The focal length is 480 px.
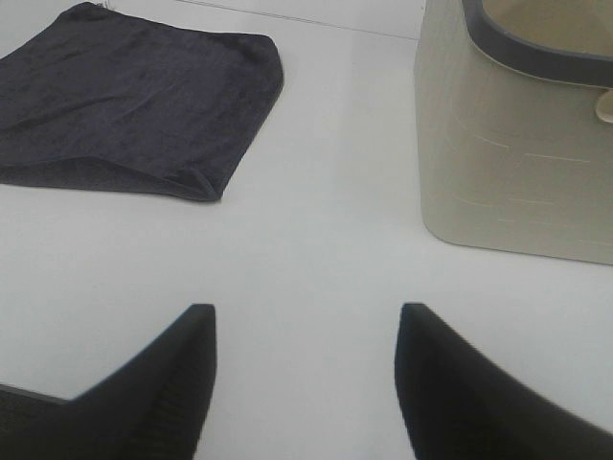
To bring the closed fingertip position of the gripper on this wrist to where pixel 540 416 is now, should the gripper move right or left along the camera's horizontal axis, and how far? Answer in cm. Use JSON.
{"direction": "right", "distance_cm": 3.4}

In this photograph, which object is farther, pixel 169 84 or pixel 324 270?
pixel 169 84

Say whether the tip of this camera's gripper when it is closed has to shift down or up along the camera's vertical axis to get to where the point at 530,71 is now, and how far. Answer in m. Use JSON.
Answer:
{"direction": "up", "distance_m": 0.119}

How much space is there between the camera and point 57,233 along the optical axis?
0.420 m

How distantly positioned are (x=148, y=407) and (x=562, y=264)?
0.446 m

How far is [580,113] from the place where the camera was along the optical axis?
31.4 centimetres

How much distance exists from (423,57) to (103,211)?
374 millimetres

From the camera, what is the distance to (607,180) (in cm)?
35.6

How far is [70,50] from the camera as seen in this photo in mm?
597

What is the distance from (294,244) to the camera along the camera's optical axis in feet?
1.410

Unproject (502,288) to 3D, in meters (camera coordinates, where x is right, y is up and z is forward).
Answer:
(0.169, -0.065, 0.416)

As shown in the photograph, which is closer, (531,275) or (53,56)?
(531,275)

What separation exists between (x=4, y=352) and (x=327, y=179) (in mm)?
307

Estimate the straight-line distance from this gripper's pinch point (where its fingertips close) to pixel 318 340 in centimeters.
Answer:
26.1

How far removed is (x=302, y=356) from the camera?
0.364 meters

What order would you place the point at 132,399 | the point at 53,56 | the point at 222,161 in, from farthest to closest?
the point at 53,56 → the point at 222,161 → the point at 132,399

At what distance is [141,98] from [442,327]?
1.693 feet

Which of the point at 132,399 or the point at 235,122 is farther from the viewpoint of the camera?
the point at 235,122

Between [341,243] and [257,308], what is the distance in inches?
3.89

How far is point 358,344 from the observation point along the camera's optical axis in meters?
0.373

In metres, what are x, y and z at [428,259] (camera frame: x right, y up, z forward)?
(0.109, -0.041, 0.431)

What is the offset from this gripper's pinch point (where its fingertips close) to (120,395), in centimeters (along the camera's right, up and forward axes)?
(-3.0, 0.3, -4.4)

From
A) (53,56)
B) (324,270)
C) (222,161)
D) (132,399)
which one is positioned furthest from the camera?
(53,56)

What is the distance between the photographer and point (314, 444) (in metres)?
0.325

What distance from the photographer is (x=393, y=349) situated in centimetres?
37.2

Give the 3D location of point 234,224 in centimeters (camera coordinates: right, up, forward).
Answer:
(-6.7, -1.0, 44.0)

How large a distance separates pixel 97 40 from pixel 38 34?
73 millimetres
